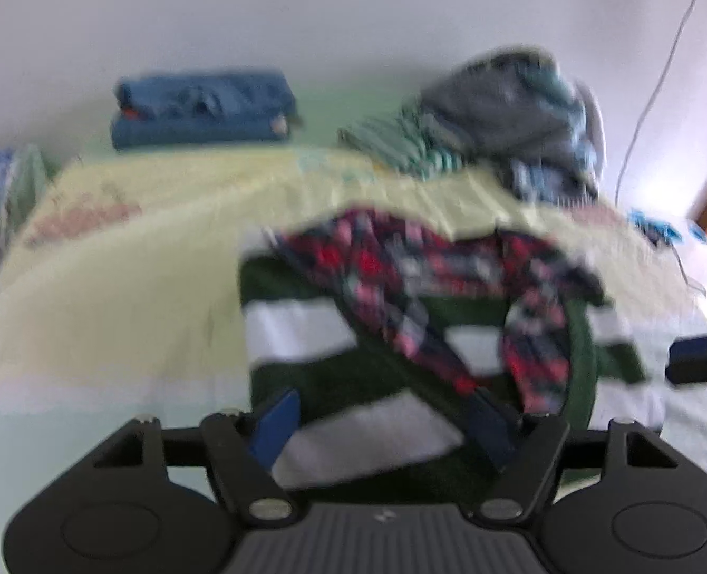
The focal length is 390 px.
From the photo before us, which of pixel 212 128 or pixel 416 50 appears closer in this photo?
pixel 212 128

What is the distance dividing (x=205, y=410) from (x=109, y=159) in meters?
0.36

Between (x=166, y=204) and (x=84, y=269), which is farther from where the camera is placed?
(x=166, y=204)

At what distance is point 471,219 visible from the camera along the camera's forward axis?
1.313ft

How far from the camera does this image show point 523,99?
17.76 inches

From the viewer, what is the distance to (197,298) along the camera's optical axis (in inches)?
10.55

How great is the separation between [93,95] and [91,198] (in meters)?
0.33

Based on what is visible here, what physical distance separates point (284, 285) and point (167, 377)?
0.314ft

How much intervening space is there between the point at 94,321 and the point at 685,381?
0.38m

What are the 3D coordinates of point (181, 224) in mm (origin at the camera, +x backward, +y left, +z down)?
(-324, 154, -56)

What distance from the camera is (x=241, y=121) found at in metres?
0.44

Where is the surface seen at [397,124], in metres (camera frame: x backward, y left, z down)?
(-0.487, -0.054, -0.214)

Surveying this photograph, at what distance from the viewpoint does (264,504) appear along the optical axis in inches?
2.44

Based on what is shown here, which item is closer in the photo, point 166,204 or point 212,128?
point 166,204

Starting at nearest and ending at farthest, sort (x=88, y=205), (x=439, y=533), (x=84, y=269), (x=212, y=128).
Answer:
(x=439, y=533) → (x=84, y=269) → (x=88, y=205) → (x=212, y=128)

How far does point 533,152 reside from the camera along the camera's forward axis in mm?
462

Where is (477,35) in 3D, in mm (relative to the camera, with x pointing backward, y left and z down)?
(-576, -211, -456)

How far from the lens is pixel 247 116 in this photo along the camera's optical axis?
0.44m

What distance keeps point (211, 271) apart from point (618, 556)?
296mm

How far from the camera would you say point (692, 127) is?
77.2cm

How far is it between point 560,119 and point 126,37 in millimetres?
666

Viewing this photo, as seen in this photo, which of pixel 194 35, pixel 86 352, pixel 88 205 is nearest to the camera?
pixel 86 352

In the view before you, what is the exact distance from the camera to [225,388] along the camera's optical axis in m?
0.22
